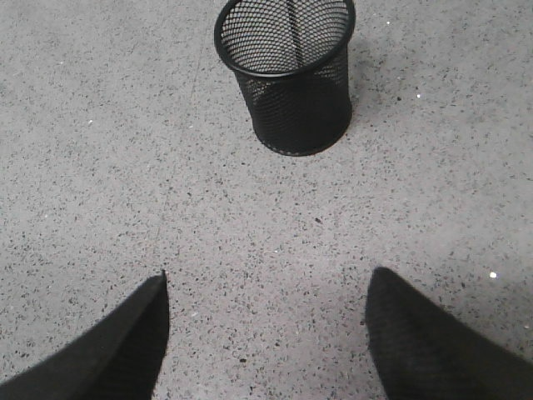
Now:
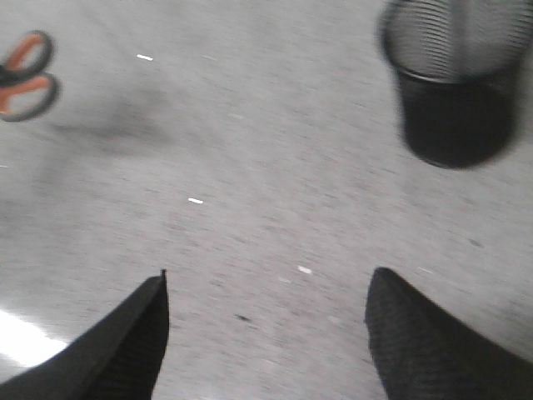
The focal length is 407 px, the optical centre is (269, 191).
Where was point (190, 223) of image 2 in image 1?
[41, 239]
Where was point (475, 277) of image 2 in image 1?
[319, 252]
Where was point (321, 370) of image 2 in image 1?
[182, 367]
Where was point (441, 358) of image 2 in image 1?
on the gripper
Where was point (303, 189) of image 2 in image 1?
[161, 189]
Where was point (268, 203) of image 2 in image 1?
[126, 208]
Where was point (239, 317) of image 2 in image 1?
hidden
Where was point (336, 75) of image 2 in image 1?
[191, 76]
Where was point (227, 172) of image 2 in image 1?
[82, 180]
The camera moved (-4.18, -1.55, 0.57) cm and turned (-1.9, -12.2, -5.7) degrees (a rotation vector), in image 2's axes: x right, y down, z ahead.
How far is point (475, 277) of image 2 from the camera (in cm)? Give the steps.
Same point in image 1: (319, 252)
Lens distortion: small
With the camera's turn undone = (319, 252) rotated by (1.9, 12.2, 5.7) degrees = (404, 250)
Parallax in x = 404 - 475 = -71 px
Pixels from centre = 404 - 269 = 135 px
Depth = (focal length × move right - pixels from centre × move ahead) / parallax = (407 × (-4.18) - 135 × 0.57) / (-71) = (-1701.26 - 76.95) / (-71) = -1778.21 / (-71) = 25.0 cm
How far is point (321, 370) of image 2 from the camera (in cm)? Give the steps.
Same point in image 1: (182, 367)
Lens distortion: small
With the camera's turn undone = (182, 367) rotated by (1.9, 12.2, 5.7) degrees = (255, 342)
Parallax in x = 255 - 321 = -66 px
Pixels from centre = 255 - 269 = -14 px
Depth = (focal length × move right - pixels from centre × move ahead) / parallax = (407 × (-4.18) - (-14) × 0.57) / (-66) = (-1701.26 - (-7.98)) / (-66) = -1693.28 / (-66) = 25.7 cm
